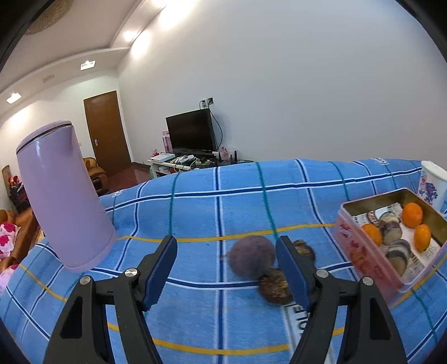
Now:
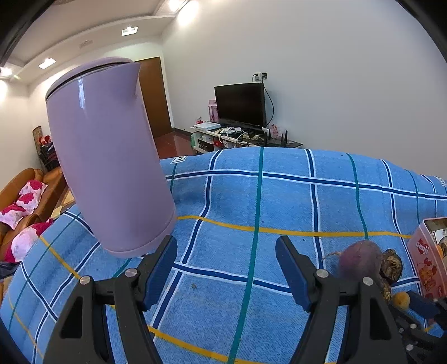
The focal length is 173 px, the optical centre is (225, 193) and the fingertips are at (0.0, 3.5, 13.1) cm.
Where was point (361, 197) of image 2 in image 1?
[269, 198]
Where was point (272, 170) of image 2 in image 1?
[181, 191]
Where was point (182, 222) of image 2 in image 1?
[119, 242]
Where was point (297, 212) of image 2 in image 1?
[202, 222]
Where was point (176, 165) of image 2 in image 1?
[116, 198]
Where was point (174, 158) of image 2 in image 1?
[115, 192]
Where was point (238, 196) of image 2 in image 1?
[156, 216]
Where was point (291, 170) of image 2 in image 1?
[197, 188]
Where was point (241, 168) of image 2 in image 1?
[158, 193]
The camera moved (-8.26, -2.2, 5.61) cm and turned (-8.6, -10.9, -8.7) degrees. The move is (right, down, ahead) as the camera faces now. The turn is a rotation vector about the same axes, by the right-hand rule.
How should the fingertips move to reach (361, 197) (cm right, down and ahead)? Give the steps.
Match in image 1: (269, 198)
Lens distortion: too large to triangulate
Depth ≈ 20.1 cm
Right of the camera ≈ 20.6 cm
Down from the camera ≈ 0.6 cm
Offset = (right, down, depth) − fingertips = (20.6, 0.6, 20.1) − (0.0, 3.5, 13.1) = (20.6, -2.9, 7.0) cm
Between the fingers? no
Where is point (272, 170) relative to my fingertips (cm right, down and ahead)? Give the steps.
Match in image 1: (181, 191)
Lens distortion: small
Corrected for the turn = (181, 191) rotated by (8.6, 10.9, 8.7) degrees = (217, 161)
Shift in x = 217 − 272 = -55 px
Pixels from centre = 217 − 225 = -8 px
Depth = (focal length × move right − pixels from centre × move ahead) / shift = (173 × (-8.26) − (-8) × 5.61) / (-55) = (-1428.98 − (-44.88)) / (-55) = -1384.1 / (-55) = 25.2 cm
Right of the camera ≈ 7.1 cm
Down from the camera ≈ -3.5 cm
Offset = (right, down, depth) − fingertips = (7.1, -3.5, 25.2) − (0.0, 3.5, 13.1) = (7.1, -7.0, 12.1) cm
Between the fingers? no
